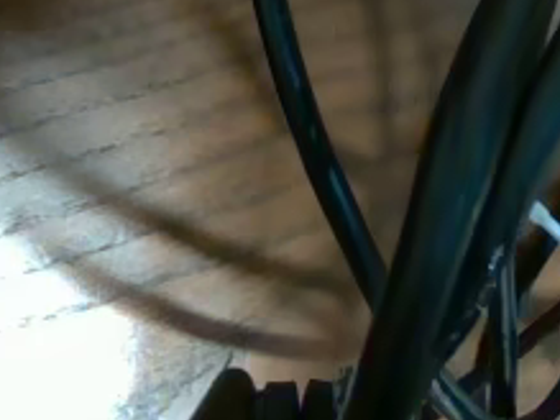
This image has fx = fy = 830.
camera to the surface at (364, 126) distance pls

16.3 centimetres

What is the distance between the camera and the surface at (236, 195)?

15.3 centimetres

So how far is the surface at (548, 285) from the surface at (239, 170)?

9.8 centimetres

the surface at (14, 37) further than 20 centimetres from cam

No

